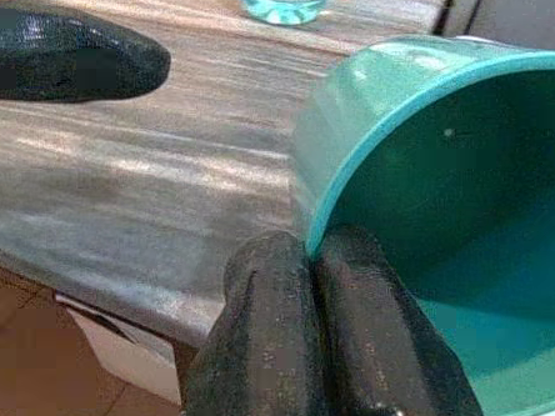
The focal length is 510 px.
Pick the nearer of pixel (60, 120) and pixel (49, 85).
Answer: pixel (49, 85)
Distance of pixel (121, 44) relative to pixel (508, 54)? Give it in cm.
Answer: 11.0
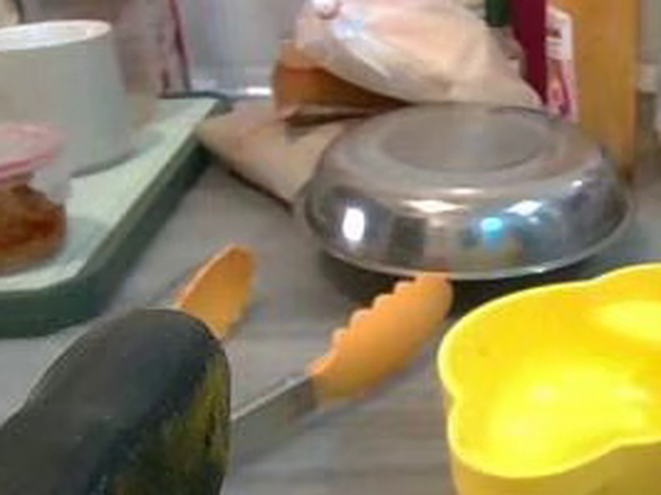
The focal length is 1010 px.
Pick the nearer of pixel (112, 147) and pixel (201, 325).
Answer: pixel (201, 325)
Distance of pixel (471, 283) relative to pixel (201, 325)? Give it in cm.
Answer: 39.2
